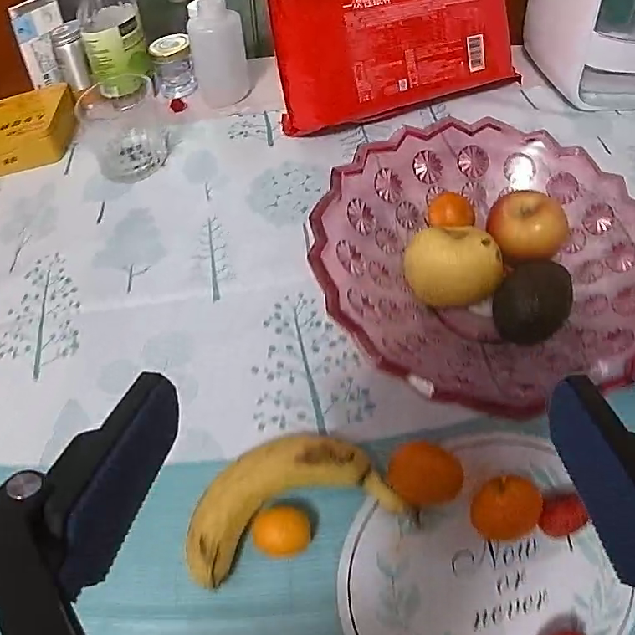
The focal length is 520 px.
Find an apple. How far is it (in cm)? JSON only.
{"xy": [527, 223], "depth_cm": 38.0}
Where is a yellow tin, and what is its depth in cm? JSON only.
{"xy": [6, 135], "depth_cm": 48.0}
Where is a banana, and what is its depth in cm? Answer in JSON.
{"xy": [260, 487], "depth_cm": 28.1}
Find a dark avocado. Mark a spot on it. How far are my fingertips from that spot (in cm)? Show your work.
Where the fingertips would meet: at (356, 376), depth: about 13.1 cm
Dark avocado: at (532, 300), depth: about 34.6 cm
Ahead = object depth - fingertip depth = 34.6 - 13.1 = 21.5 cm
Right of the fingertips: about 12.3 cm
Down from the fingertips: about 0.6 cm
Total distance = sqrt(ahead^2 + right^2 + down^2) = sqrt(21.5^2 + 12.3^2 + 0.6^2) = 24.8 cm
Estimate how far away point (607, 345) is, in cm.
32.9
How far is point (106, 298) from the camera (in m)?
0.399
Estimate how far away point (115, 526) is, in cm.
7.5
